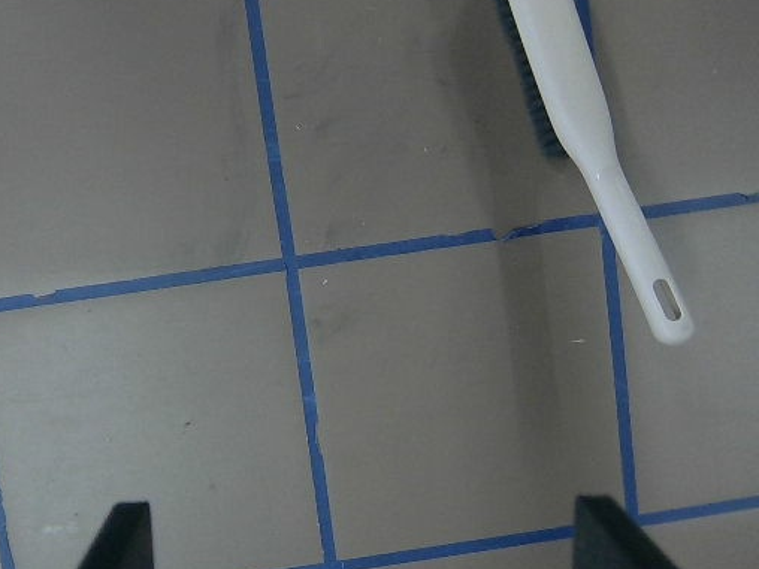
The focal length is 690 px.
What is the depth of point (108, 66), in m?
0.496
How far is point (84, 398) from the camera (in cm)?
52.0
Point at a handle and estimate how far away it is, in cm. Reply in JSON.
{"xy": [655, 285], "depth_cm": 43.8}
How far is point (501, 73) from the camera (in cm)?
50.5
